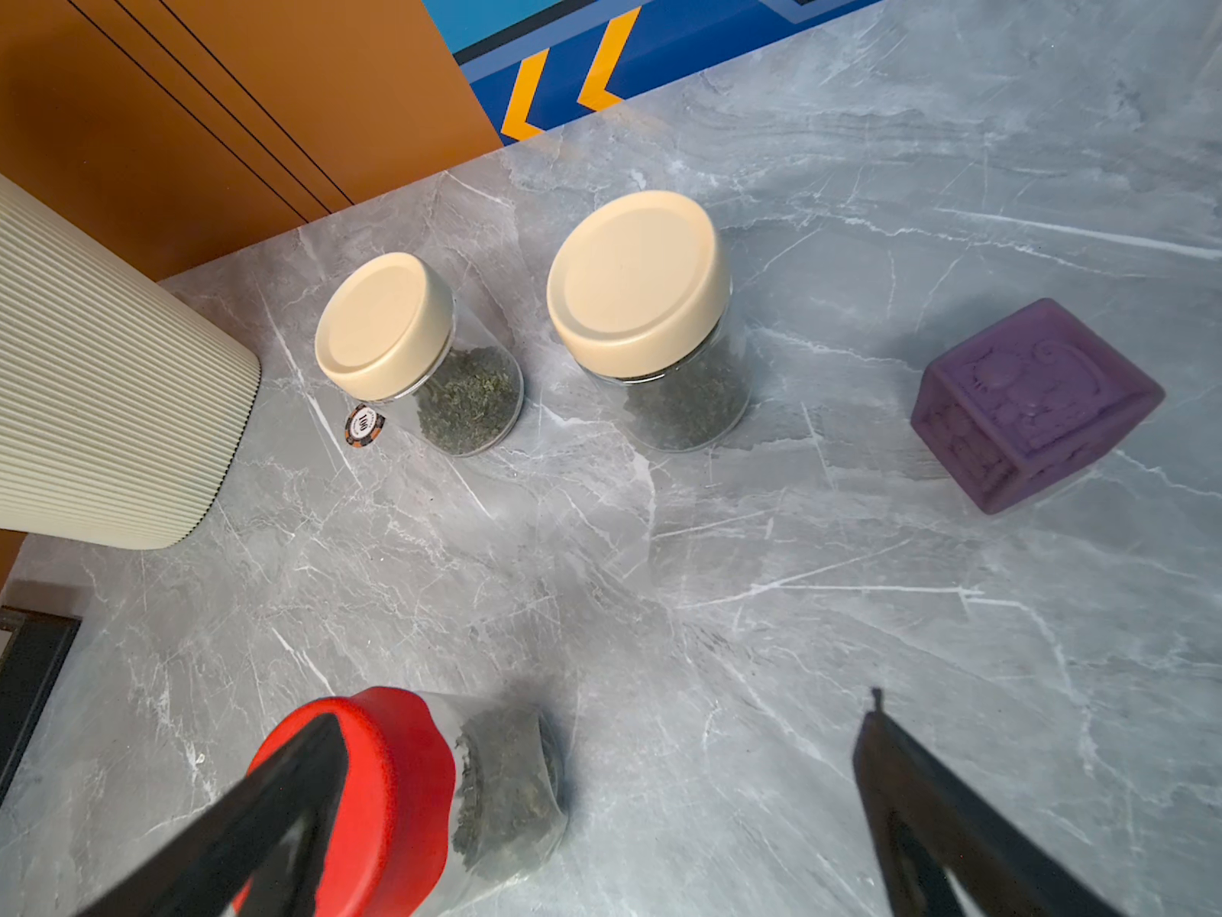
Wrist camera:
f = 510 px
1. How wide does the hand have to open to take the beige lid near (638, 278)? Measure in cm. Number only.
7.8
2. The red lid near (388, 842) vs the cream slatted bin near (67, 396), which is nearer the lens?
red lid
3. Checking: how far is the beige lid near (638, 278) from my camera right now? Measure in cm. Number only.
22.5
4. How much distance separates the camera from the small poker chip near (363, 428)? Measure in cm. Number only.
42.7
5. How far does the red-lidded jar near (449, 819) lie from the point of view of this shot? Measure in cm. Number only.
17.2
